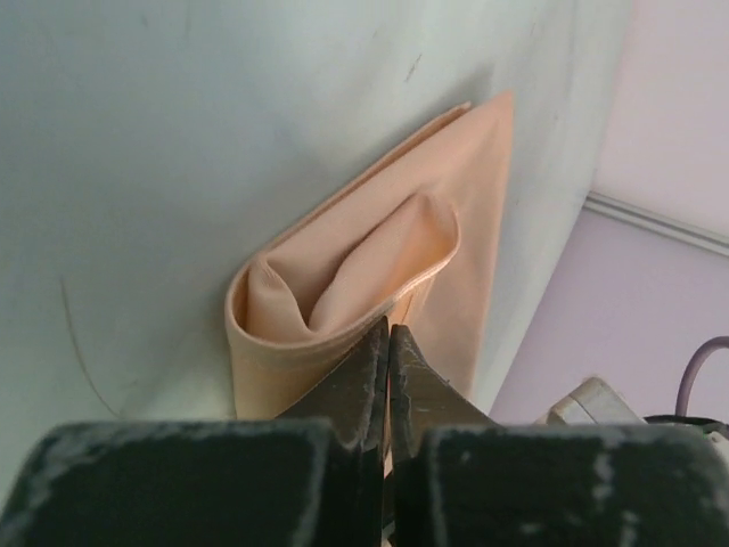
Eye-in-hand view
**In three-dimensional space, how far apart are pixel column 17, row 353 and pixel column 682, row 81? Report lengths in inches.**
~25.8 inches.

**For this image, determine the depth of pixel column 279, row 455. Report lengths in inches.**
~1.3 inches.

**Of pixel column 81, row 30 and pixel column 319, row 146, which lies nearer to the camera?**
Pixel column 81, row 30.

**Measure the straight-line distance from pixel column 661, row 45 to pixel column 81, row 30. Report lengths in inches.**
~23.6 inches.

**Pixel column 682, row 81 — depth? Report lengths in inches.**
~20.8 inches.

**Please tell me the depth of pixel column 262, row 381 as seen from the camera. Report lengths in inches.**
~4.6 inches.

